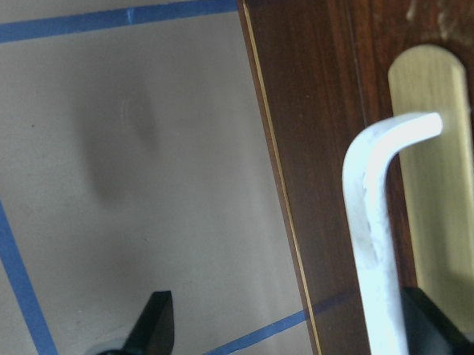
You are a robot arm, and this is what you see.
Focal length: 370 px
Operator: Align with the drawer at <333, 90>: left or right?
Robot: Right
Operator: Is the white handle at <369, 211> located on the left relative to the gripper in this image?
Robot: No
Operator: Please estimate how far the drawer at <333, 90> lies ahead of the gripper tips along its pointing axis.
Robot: 0.023 meters
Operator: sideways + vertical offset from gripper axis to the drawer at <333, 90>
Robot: Right 0.024 meters, then up 0.089 meters
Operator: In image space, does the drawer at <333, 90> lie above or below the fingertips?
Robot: Above
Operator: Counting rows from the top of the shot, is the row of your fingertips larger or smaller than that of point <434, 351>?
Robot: Smaller
